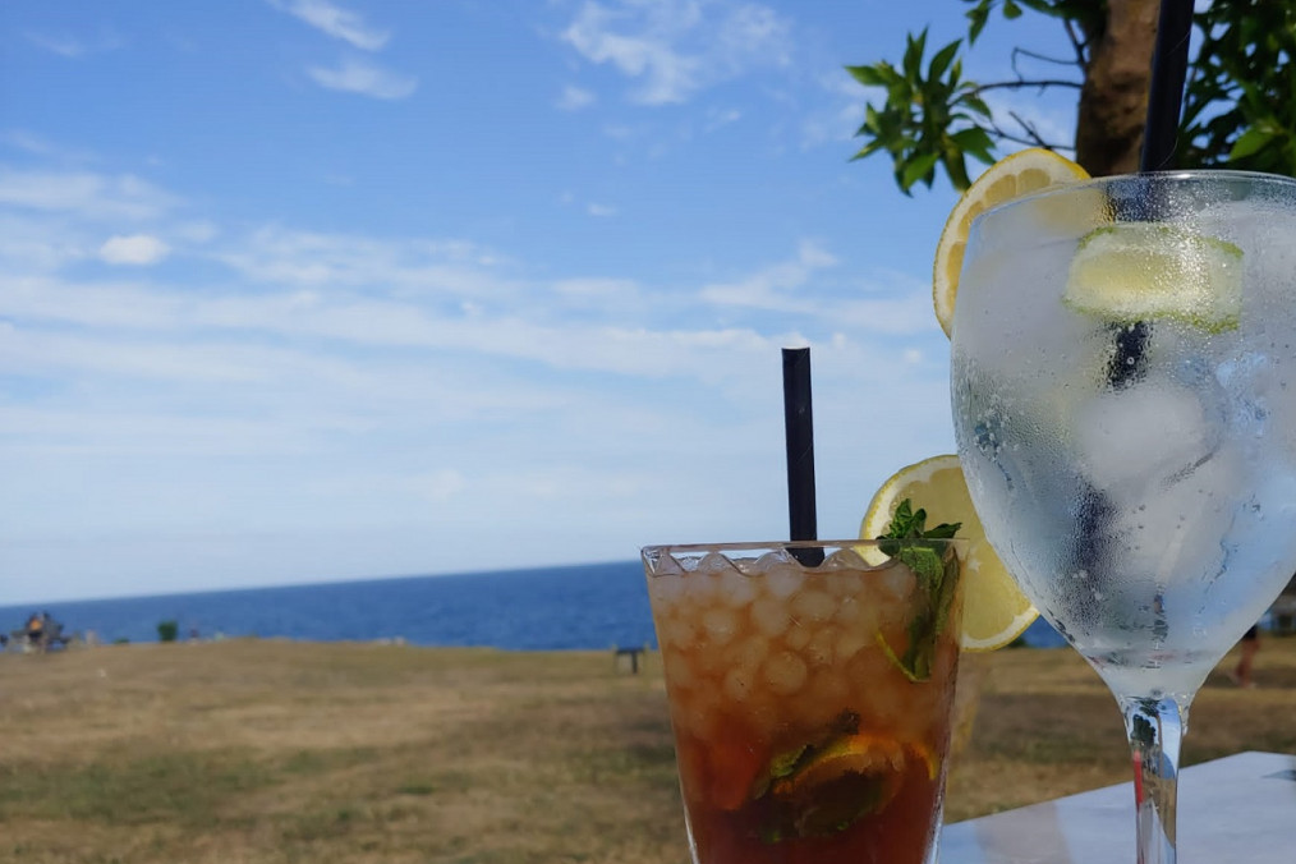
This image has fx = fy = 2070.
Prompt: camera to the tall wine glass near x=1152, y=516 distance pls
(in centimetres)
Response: 44.4 cm

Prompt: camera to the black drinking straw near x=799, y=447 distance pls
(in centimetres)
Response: 52.7 cm

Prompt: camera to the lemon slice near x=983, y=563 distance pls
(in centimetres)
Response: 58.5 cm

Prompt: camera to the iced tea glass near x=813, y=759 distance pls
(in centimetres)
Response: 49.7 cm

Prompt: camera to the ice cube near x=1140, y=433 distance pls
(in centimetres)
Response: 44.2 cm

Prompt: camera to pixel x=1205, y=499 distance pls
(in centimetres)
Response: 44.2 cm

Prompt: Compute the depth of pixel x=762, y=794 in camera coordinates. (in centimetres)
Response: 50.1 cm

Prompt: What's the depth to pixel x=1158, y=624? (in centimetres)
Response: 45.1 cm

